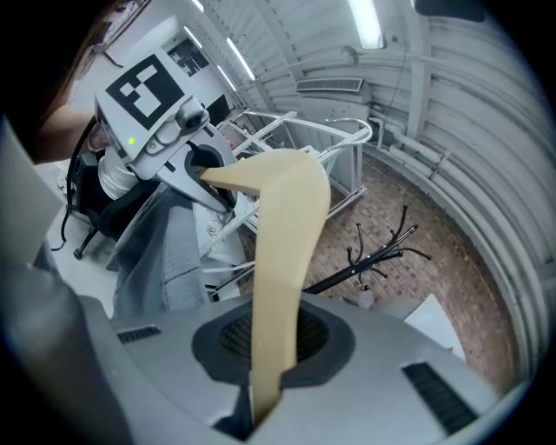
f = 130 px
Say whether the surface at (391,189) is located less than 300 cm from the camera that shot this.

yes

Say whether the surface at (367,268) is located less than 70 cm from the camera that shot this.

yes

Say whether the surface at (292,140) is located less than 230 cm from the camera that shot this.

yes

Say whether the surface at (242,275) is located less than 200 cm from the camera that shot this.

yes

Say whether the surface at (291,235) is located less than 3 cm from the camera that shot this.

no

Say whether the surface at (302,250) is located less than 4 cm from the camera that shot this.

no

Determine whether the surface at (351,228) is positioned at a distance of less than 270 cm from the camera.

yes

